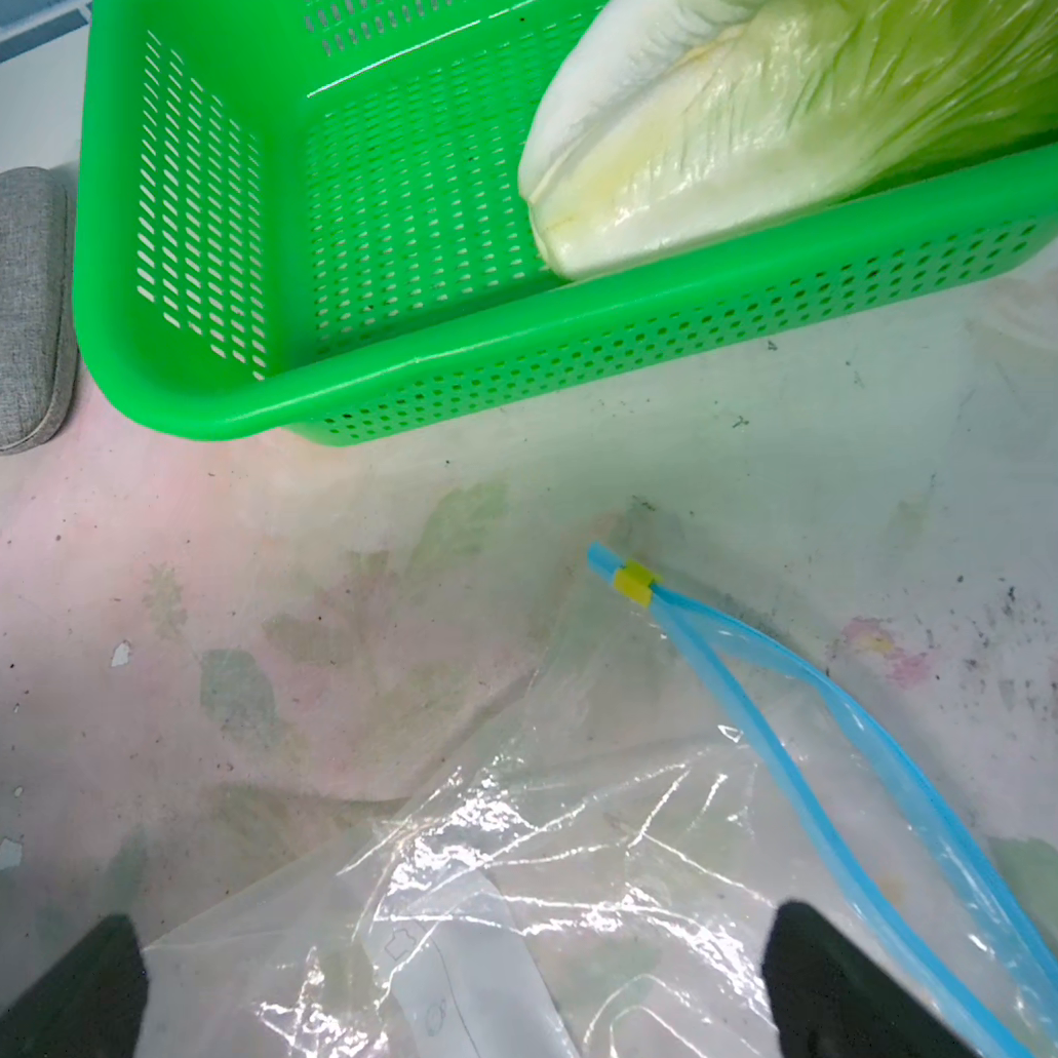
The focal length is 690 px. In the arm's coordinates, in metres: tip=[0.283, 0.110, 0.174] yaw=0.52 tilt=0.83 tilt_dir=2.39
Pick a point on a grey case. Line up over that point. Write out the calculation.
Grey case: pixel (8, 311)
Going straight down, the gripper lands at: (584, 849)
Gap right in the image: about -0.277 m
Gap up in the image: about 0.236 m
Image right, in the arm's axes = (cos(yaw), sin(yaw)) = (cos(0.52), sin(0.52)) = (0.868, 0.497)
Image up, in the arm's axes = (-sin(yaw), cos(yaw)) = (-0.497, 0.868)
Move = gap right * image right + gap up * image up = -0.277 * (0.868, 0.497) + 0.236 * (-0.497, 0.868) = (-0.358, 0.067) m
Target = tip + move = (0.283, 0.110) + (-0.358, 0.067) = (-0.075, 0.177) m
Distance to move = sqrt((-0.358)^2 + 0.067^2) = 0.364 m
Already lined up (within 0.02 m)? 0.364 >= 0.02, so no
